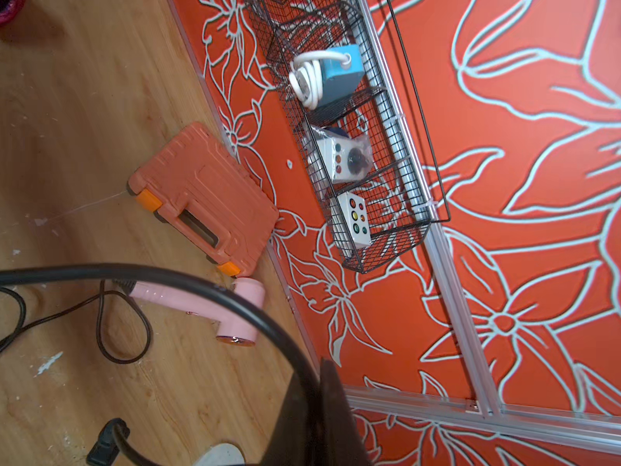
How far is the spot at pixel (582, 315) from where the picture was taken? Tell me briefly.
421 millimeters, roughly.

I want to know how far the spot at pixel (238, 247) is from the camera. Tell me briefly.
The camera is 535 millimeters from the spot at pixel (238, 247).

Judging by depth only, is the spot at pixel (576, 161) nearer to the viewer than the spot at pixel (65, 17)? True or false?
true

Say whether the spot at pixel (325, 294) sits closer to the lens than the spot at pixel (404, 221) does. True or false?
false

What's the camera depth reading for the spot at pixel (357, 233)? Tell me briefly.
It's roughly 531 millimeters from the lens.

